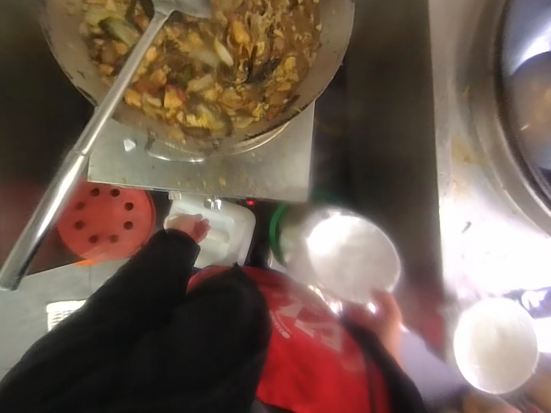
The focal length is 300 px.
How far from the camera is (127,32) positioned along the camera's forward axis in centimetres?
52.0

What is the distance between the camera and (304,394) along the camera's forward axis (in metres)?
0.256

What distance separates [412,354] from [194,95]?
4.847ft

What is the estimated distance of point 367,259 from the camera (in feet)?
1.876

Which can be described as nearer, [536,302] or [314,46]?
[314,46]

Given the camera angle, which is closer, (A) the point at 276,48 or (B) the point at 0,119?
(A) the point at 276,48

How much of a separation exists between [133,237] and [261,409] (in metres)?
0.949

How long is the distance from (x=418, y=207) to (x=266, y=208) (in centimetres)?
73.6

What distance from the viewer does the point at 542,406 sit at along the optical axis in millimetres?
1460

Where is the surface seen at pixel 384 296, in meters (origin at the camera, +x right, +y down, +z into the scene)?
(0.179, 0.148, 0.498)

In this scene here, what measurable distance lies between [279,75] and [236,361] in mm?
479

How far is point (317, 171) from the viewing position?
56.60 inches

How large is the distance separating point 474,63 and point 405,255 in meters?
0.483

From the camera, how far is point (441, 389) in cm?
136.0

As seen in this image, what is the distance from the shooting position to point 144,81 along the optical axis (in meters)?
0.518

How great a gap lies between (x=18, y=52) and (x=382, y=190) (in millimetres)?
1236

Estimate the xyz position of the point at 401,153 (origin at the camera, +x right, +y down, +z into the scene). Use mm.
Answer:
(337, -143, 810)

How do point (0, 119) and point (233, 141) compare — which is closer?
point (233, 141)

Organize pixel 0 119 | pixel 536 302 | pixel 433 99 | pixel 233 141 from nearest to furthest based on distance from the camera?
pixel 233 141 → pixel 433 99 → pixel 536 302 → pixel 0 119

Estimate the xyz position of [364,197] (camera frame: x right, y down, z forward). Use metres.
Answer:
(0.302, -0.030, 1.031)

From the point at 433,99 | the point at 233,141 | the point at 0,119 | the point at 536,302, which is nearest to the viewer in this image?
the point at 233,141

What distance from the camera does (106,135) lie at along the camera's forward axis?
2.139 ft

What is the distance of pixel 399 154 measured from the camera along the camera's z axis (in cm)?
82.0
